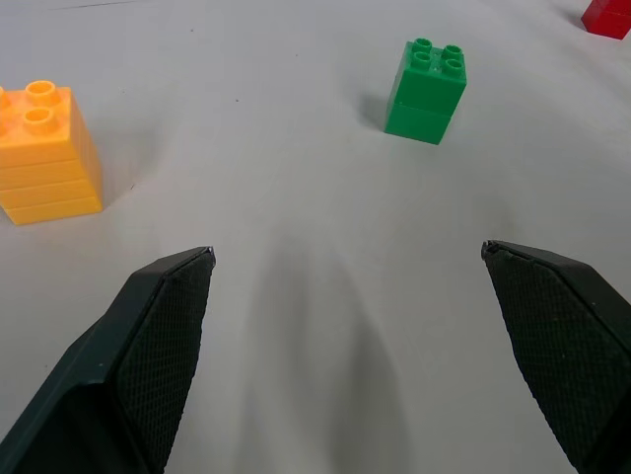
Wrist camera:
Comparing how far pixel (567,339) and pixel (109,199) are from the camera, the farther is pixel (109,199).
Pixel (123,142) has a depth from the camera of 181 mm.
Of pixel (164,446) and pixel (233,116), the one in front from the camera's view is pixel (164,446).
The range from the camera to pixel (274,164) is 184 mm.
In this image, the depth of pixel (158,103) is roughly 203 mm.
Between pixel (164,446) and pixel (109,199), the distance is 119 mm.
